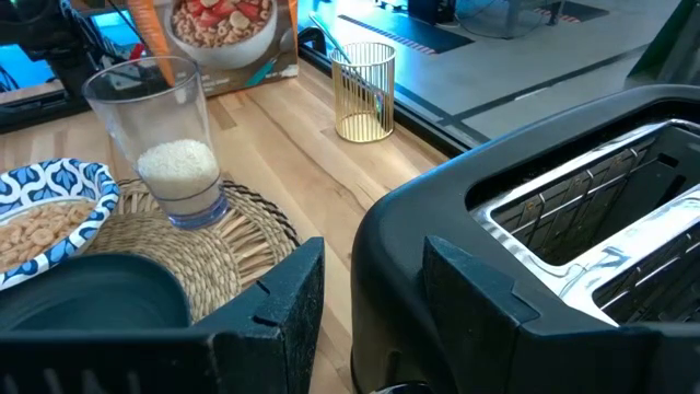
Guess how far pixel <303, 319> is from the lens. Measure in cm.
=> The depth is 7.4 cm.
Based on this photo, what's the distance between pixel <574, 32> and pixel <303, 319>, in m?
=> I'd say 2.943 m.
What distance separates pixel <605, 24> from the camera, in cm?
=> I'd estimate 236.5 cm.
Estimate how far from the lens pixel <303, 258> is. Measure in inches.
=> I'd say 3.4 in.
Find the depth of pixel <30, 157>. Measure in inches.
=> Roughly 16.7 in.
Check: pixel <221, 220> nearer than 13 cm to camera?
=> Nope.
